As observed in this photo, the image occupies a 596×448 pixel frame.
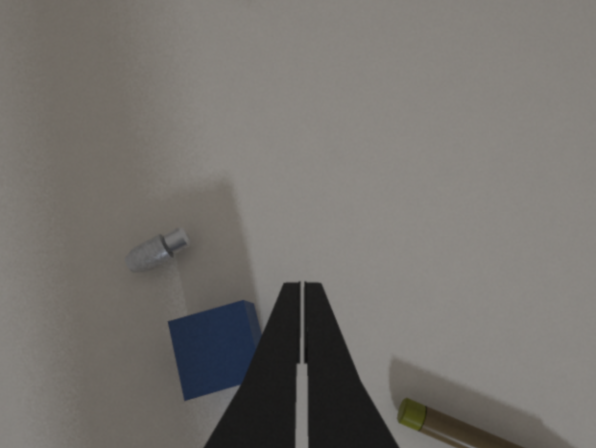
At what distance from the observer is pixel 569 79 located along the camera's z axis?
11.70 inches

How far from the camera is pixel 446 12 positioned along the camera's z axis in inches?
12.25

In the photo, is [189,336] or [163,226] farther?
[163,226]

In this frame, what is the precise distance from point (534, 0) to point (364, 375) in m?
0.276

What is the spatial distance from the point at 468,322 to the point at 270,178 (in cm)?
15.0

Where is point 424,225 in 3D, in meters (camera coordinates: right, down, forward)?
(0.079, 0.001, 0.280)

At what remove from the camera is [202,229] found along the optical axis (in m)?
0.285

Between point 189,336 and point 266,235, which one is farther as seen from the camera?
point 266,235

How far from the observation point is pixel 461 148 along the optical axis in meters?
0.290

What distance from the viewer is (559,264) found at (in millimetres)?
271

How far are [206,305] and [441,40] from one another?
0.763ft

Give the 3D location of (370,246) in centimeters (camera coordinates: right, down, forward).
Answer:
(4.5, 1.4, 27.8)

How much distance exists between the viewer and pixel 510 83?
0.298 m

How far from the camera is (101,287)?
0.280 meters

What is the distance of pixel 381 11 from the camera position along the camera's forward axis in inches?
12.34

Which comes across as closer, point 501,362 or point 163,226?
point 501,362

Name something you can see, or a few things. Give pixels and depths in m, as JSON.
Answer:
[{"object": "cube", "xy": [214, 347], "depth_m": 0.230}, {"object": "marker", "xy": [486, 445], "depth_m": 0.238}]

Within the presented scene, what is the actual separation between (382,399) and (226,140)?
18.5 centimetres
